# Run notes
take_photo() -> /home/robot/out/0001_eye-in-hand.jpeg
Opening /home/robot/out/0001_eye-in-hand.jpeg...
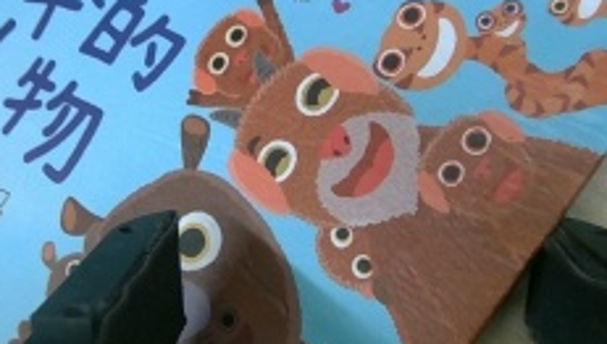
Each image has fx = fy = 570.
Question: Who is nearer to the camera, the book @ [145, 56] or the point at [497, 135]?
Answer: the point at [497, 135]

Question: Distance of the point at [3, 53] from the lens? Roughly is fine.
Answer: 12 cm

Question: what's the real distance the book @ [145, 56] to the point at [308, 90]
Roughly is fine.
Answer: 3 cm

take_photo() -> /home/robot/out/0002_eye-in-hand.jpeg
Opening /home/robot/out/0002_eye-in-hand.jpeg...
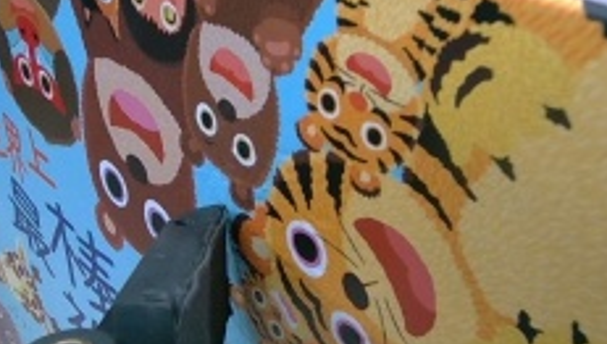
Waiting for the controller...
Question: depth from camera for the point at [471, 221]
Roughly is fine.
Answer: 6 cm

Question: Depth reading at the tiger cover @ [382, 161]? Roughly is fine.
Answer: 7 cm

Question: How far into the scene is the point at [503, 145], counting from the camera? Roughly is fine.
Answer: 6 cm

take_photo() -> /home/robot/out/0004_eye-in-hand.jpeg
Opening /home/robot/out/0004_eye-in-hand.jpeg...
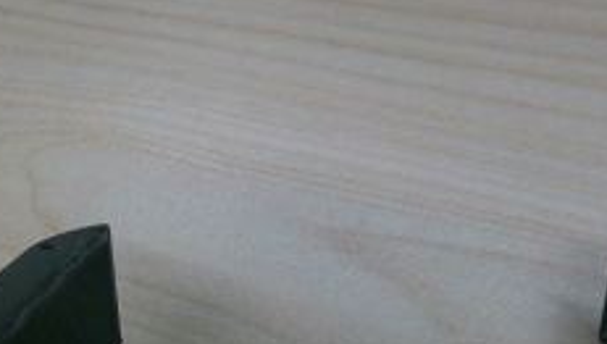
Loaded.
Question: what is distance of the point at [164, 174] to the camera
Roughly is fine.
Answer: 13 cm

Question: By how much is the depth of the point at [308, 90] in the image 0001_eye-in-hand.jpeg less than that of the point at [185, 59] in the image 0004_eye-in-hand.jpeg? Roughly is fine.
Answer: 4 cm

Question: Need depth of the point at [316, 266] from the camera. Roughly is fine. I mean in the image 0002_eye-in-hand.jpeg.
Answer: 8 cm

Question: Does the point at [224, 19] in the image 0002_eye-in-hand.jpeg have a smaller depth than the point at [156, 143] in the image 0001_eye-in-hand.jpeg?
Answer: yep

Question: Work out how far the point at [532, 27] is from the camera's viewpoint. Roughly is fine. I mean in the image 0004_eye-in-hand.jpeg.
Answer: 14 cm

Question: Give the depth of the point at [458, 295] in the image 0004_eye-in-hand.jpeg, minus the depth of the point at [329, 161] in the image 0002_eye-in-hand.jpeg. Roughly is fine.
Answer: 3 cm

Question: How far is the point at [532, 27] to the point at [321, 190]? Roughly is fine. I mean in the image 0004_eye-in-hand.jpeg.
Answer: 7 cm

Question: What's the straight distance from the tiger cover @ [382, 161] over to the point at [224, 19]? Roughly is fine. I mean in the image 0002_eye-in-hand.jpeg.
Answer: 3 cm

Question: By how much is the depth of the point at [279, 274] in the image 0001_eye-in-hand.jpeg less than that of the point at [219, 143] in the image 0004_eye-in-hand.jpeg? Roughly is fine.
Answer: 3 cm

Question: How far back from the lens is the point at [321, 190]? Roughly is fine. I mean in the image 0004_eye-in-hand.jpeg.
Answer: 12 cm

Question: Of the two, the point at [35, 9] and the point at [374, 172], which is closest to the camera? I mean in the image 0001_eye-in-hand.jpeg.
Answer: the point at [374, 172]

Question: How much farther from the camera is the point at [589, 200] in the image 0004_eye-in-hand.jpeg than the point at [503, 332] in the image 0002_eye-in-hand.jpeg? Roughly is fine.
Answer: 5 cm

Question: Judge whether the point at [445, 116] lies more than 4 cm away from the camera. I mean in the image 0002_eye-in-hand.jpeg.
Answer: yep

